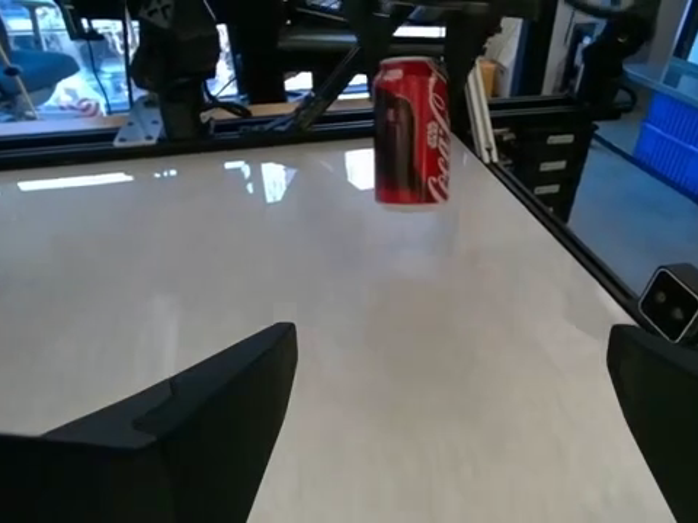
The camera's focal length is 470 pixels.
Query: So how far away from us is pixel 519,297 in this picture? Tell me briefly.
Result: The camera is 14.8 inches from pixel 519,297.
Query: Say the depth of pixel 31,156. Tell me briefly.
Result: About 23.0 inches from the camera.
Query: Which is the closer of the two, pixel 525,105 or pixel 512,323? Tell me briefly.
Result: The nearer one is pixel 512,323.
Query: How much extra depth does pixel 596,118 have over pixel 386,414? Tell me briefly.
Result: Estimated 15.6 inches.
Query: Is the separation between pixel 64,99 and the camera under 40 inches?
Result: no
